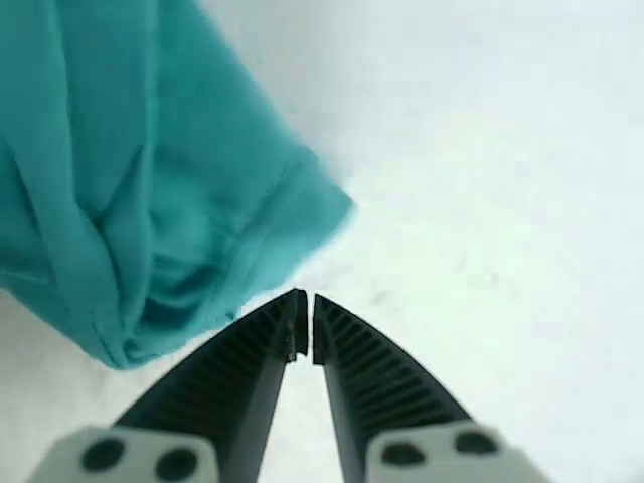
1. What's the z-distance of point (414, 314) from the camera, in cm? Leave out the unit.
17.8
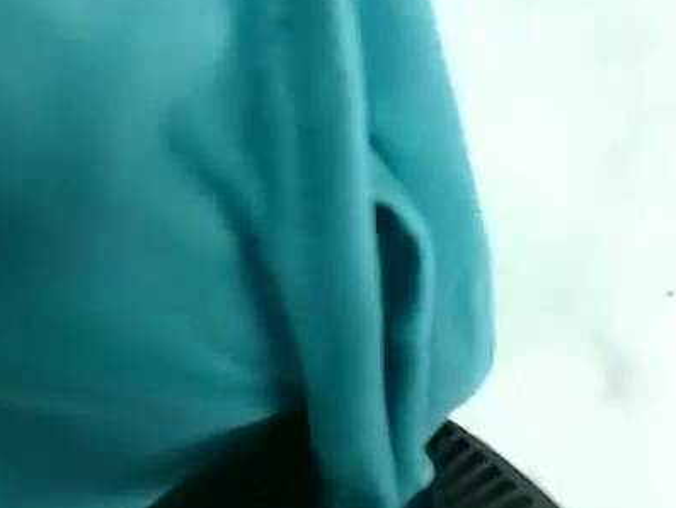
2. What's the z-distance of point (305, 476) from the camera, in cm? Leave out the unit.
11.3
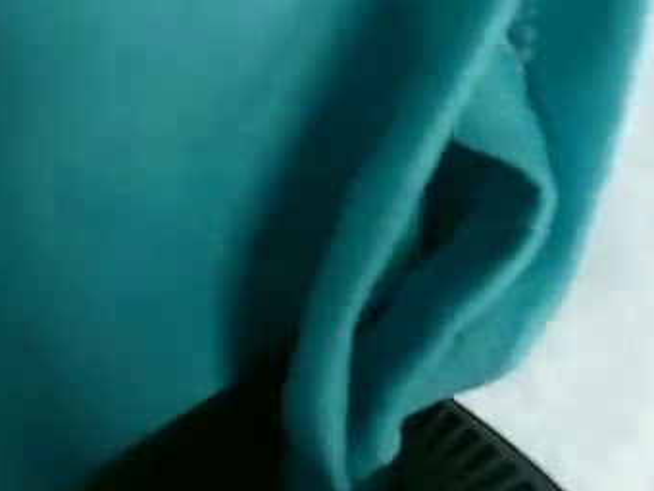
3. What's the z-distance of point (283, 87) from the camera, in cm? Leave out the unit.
11.1
